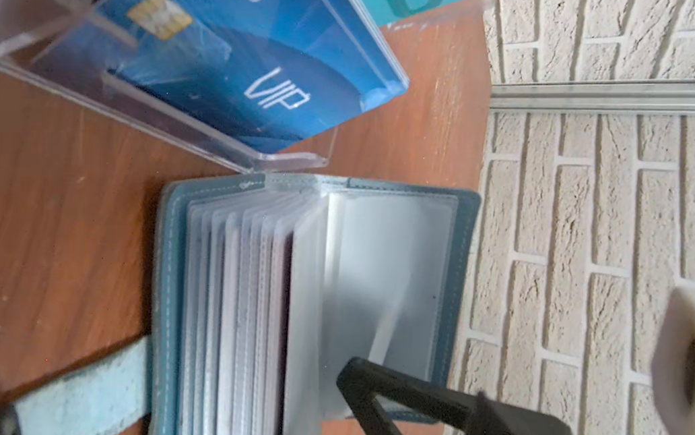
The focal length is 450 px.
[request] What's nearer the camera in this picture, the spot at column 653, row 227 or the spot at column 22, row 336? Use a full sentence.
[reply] Checking the spot at column 653, row 227 against the spot at column 22, row 336, the one with less depth is the spot at column 22, row 336.
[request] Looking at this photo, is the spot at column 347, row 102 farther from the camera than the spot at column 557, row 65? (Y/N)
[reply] N
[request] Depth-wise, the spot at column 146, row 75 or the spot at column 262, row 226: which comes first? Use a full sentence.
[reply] Looking at the spot at column 146, row 75 and the spot at column 262, row 226, what sits nearer the lens is the spot at column 146, row 75.
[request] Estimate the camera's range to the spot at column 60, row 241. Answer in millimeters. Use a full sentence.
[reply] The spot at column 60, row 241 lies at roughly 94 mm from the camera.
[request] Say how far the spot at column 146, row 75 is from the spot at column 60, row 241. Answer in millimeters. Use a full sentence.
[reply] The straight-line distance between the spot at column 146, row 75 and the spot at column 60, row 241 is 41 mm.
